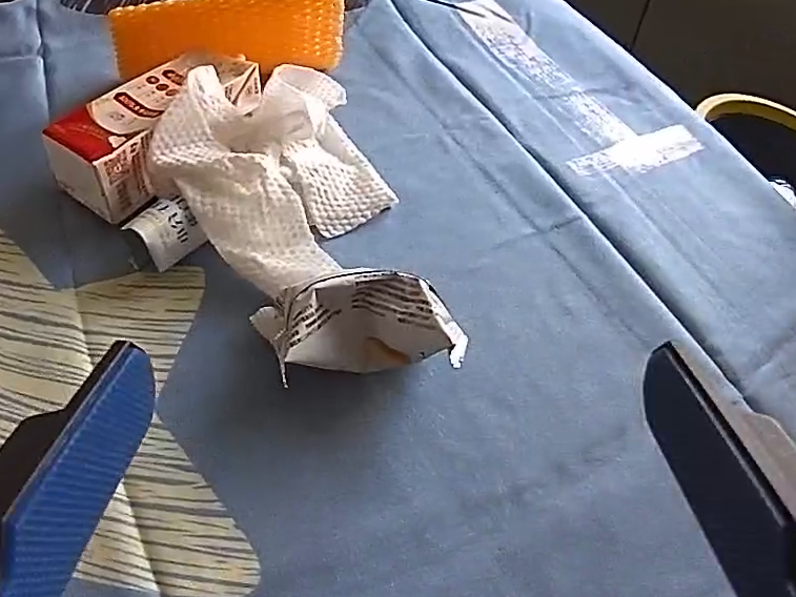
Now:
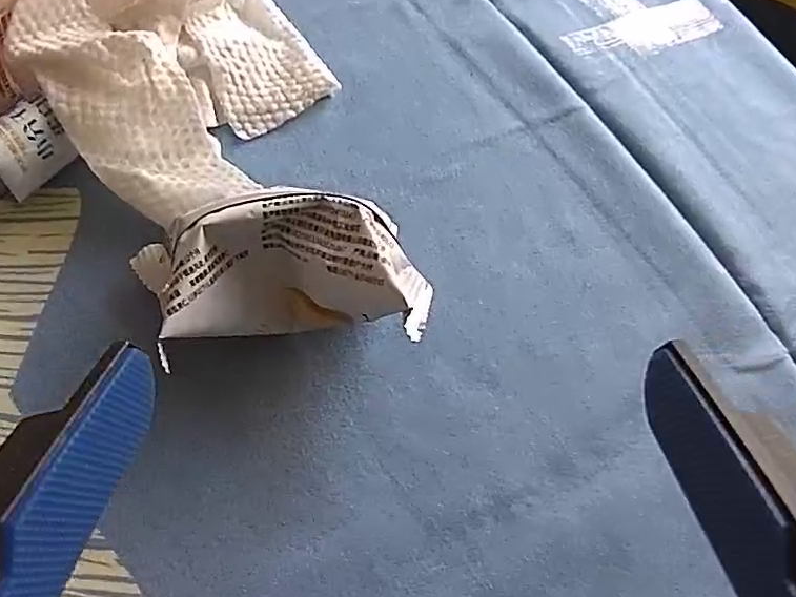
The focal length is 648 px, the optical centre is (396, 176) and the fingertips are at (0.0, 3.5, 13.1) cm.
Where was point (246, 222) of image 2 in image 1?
[343, 288]
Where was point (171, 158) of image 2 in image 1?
[282, 246]
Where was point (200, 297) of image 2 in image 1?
[311, 337]
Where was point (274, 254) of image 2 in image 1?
[360, 313]
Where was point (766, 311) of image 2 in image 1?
[724, 367]
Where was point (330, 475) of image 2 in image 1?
[393, 467]
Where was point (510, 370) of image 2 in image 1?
[523, 402]
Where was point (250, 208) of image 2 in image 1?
[345, 279]
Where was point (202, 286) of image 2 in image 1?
[313, 329]
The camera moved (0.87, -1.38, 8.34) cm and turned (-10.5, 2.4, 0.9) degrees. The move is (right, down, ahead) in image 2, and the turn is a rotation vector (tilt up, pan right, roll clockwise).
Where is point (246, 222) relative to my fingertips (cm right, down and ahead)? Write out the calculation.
In image 1: (343, 288)
Lens distortion: small
Without the rotation = (343, 288) rotated by (10.5, -2.4, -0.9) degrees = (317, 169)
Parallax in x = 317 - 246 = 71 px
Pixels from centre = 317 - 396 = -79 px
Depth = (focal length * move right - pixels from centre * move ahead) / parallax = (648 * 0.87 - (-79) * 8.34) / 71 = (563.76 - (-658.86)) / 71 = 1222.62 / 71 = 17.2 cm
Right of the camera = (x - centre x) * depth / focal length = (246 - 396) * 17.2 / 648 = -4.0 cm
Down from the camera = (y - centre y) * depth / focal length = (222 - 176) * 17.2 / 648 = 1.2 cm
Offset = (right, down, depth) - fingertips = (-4.0, 1.2, 17.2) - (0.0, 3.5, 13.1) = (-4.0, -2.3, 4.1) cm
Between the fingers? no
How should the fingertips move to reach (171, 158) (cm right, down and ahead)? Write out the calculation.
In image 1: (282, 246)
Lens distortion: too large to triangulate
Estimated depth ≈ 19.1 cm
Right of the camera ≈ -6.9 cm
Down from the camera ≈ -0.6 cm
Offset = (right, down, depth) - fingertips = (-6.9, -0.6, 19.1) - (0.0, 3.5, 13.1) = (-6.9, -4.1, 6.0) cm
Between the fingers? no
